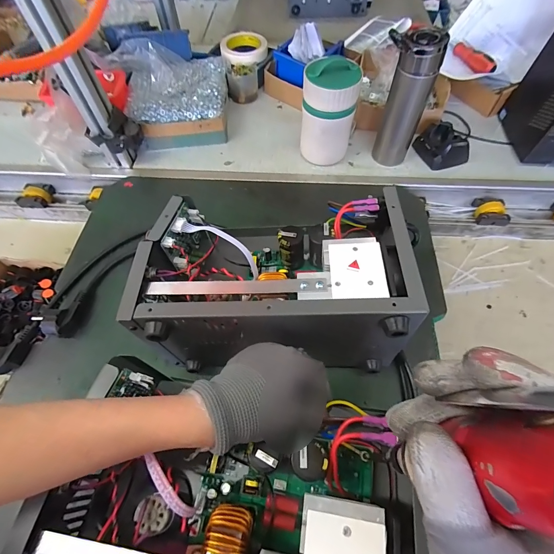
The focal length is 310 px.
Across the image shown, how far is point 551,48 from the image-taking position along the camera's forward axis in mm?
560

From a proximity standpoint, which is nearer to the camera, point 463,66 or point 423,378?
point 423,378

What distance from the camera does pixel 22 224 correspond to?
2.212 ft

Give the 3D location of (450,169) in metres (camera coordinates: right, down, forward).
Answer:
(0.340, -0.211, 0.607)

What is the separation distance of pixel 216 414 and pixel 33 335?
369 millimetres

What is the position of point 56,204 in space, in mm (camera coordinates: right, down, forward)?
(-470, -155, 662)

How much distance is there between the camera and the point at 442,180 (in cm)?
60.4

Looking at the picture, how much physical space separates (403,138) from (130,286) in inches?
21.30

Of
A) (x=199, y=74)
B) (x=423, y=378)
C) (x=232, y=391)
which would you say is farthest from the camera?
(x=199, y=74)

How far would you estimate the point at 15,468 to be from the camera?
182 mm

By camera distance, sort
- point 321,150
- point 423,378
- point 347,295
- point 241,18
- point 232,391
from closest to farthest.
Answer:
point 423,378
point 232,391
point 347,295
point 321,150
point 241,18

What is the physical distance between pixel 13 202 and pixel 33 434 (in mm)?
661

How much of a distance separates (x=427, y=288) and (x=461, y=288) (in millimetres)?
146

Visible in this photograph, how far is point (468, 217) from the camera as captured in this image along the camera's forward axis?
60.6cm

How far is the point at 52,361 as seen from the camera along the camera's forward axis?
43.0cm

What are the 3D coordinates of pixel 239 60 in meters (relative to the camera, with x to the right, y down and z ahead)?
(-0.088, -0.499, 0.718)

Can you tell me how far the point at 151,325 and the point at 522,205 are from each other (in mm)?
707

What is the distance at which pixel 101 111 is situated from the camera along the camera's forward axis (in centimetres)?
52.9

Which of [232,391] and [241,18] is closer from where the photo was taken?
[232,391]

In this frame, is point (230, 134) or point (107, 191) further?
point (230, 134)

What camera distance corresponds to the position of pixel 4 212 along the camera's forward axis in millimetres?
659

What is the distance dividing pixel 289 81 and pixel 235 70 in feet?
0.41

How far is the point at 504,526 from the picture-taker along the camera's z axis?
0.12m
